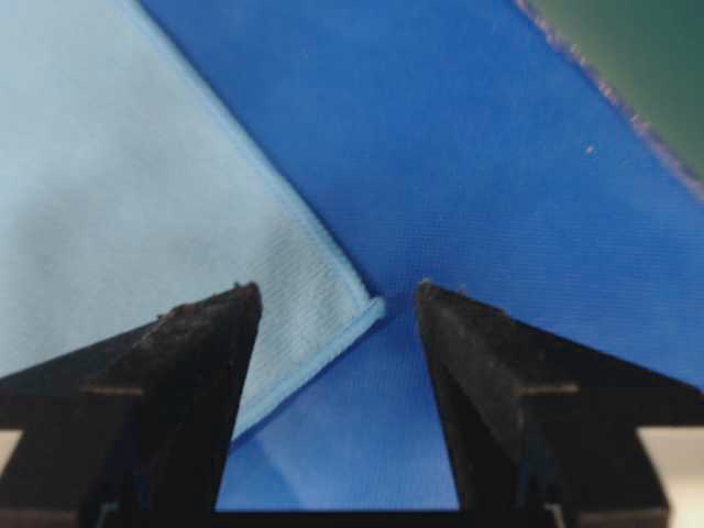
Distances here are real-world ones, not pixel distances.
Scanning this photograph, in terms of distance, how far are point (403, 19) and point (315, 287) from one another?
0.331 ft

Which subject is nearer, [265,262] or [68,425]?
[68,425]

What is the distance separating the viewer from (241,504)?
0.210 m

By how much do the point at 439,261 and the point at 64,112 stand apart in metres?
0.135

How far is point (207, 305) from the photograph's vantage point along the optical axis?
130 mm

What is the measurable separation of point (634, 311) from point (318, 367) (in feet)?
0.318

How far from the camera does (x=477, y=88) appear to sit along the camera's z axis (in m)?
0.238

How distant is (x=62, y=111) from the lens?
0.241 metres

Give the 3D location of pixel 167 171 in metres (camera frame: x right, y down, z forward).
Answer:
(-0.059, -0.034, 0.234)

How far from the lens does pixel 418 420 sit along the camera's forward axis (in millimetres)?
213

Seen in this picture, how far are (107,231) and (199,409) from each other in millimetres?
121

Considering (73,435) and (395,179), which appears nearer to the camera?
(73,435)

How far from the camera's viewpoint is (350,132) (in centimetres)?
23.8

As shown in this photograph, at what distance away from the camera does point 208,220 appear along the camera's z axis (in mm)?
229

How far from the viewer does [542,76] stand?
237 mm

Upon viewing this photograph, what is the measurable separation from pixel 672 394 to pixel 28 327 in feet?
0.639

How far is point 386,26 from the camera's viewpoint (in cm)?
24.8

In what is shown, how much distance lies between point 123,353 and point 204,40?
0.176 metres

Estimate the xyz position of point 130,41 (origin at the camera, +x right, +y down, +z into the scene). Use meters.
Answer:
(-0.075, -0.081, 0.248)

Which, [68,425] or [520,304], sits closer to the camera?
[68,425]

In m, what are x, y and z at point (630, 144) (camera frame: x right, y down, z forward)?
(0.091, -0.042, 0.231)
